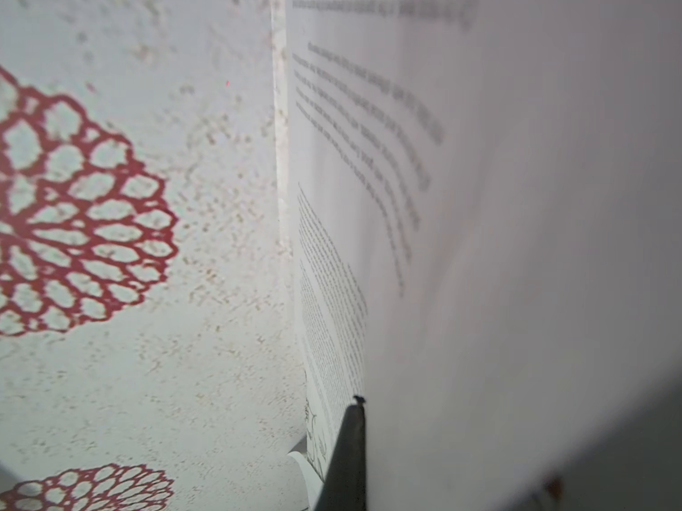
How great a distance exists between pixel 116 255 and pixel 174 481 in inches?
13.59

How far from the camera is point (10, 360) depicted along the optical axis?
24.6 centimetres

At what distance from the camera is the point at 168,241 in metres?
0.23

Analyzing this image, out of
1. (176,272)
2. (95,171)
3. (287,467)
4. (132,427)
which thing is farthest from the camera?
(287,467)

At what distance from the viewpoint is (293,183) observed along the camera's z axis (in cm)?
21.5

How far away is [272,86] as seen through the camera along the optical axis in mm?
195

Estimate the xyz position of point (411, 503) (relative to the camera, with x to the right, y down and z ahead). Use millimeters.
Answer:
(21, 68, 87)

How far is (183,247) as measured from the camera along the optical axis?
0.787ft

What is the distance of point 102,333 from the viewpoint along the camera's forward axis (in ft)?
0.85

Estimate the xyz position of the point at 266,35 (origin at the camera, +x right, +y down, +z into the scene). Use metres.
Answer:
(-0.043, -0.120, 0.179)

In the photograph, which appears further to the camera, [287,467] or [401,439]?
[287,467]

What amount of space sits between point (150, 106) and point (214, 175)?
0.05 metres

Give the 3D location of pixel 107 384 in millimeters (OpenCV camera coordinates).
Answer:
(-207, 108, 290)

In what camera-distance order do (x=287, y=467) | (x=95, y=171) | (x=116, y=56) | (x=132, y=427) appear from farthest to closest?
(x=287, y=467)
(x=132, y=427)
(x=95, y=171)
(x=116, y=56)

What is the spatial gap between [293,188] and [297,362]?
0.732 feet

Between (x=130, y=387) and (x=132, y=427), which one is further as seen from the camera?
(x=132, y=427)

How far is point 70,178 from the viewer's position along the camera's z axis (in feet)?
0.63

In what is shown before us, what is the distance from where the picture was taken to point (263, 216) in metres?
0.24

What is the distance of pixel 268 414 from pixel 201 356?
0.15 meters

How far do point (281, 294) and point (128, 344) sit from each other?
130 mm

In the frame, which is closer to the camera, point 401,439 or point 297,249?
point 401,439

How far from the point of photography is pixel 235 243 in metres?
0.25

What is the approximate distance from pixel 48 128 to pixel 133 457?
0.34 metres
